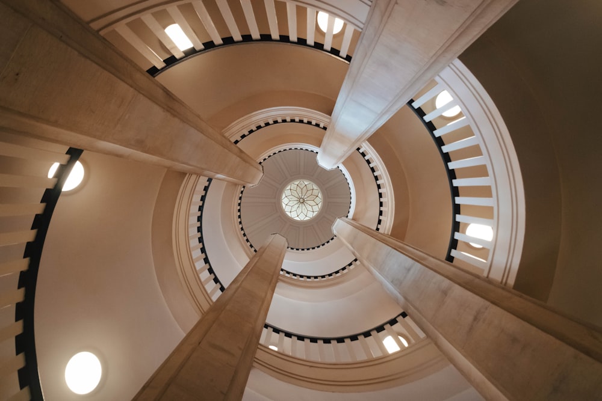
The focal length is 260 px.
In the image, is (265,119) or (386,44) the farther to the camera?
(265,119)

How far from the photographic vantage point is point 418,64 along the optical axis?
2340 mm

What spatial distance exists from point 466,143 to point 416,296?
6.51ft

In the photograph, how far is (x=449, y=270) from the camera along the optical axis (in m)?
2.53

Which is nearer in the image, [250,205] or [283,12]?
[283,12]

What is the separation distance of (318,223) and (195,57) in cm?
1115

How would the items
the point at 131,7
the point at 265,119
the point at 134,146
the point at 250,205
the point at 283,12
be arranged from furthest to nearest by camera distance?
the point at 250,205 > the point at 265,119 > the point at 283,12 > the point at 131,7 > the point at 134,146

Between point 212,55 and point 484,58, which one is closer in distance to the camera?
point 484,58

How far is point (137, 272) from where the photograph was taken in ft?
15.3

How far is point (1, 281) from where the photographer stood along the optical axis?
116 inches

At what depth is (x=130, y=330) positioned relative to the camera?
4.40 metres

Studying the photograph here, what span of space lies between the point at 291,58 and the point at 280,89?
33.0 inches

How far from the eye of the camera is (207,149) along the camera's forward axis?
331 centimetres

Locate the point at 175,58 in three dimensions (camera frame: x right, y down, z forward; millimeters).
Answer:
(-1743, -1973, 3631)

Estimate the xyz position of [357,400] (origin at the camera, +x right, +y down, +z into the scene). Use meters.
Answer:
(1.01, 3.56, 4.64)

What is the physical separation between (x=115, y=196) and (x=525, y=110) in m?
5.45

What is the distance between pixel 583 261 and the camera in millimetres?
2740

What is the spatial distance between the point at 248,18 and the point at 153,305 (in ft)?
16.1

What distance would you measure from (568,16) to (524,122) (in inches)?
35.5

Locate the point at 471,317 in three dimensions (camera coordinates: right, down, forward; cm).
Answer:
(129, 88, 198)

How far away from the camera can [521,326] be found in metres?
1.58

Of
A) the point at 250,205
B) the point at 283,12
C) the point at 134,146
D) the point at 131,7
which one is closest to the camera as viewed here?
the point at 134,146

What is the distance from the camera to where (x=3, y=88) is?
122 cm
